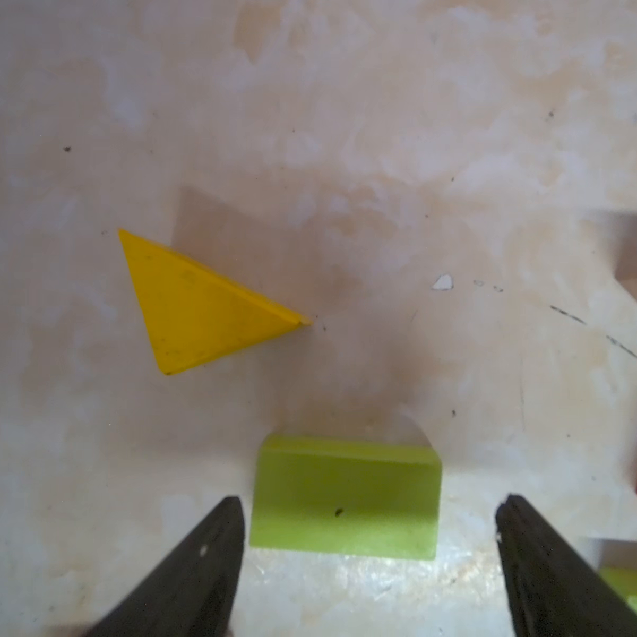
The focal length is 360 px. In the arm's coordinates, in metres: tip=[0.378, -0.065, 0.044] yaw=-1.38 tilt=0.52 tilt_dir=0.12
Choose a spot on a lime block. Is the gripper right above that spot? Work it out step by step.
Lime block: at (346, 497)
Going straight down, the gripper lands at: (368, 492)
Gap right in the picture ≈ -0.007 m
Gap up in the picture ≈ -0.002 m
Picture right, in the arm's axes = (cos(yaw), sin(yaw)) = (cos(-1.38), sin(-1.38)) = (0.190, -0.982)
Picture up, in the arm's axes = (-sin(yaw), cos(yaw)) = (0.982, 0.190)
Move = gap right · picture right + gap up · picture up = -0.007 · (0.190, -0.982) + (-0.002) · (0.982, 0.190) = (-0.003, 0.006) m
Goal = tip + move = (0.378, -0.065) + (-0.003, 0.006) = (0.375, -0.059) m
Length of the move = √((-0.003)² + 0.006²) = 0.007 m
Lined up (within 0.02 m)? 0.007 < 0.02, so yes
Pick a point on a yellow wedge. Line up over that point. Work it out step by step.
Yellow wedge: at (196, 308)
Going straight down, the gripper lands at: (368, 492)
Gap right in the picture ≈ -0.049 m
Gap up in the picture ≈ 0.052 m
Picture right, in the arm's axes = (cos(yaw), sin(yaw)) = (cos(-1.38), sin(-1.38)) = (0.190, -0.982)
Picture up, in the arm's axes = (-sin(yaw), cos(yaw)) = (0.982, 0.190)
Move = gap right · picture right + gap up · picture up = -0.049 · (0.190, -0.982) + 0.052 · (0.982, 0.190) = (0.042, 0.058) m
Goal = tip + move = (0.378, -0.065) + (0.042, 0.058) = (0.420, -0.007) m
Length of the move = √(0.042² + 0.058²) = 0.072 m
Lined up before the move (within 0.02 m)? 0.072 ≥ 0.02, so no
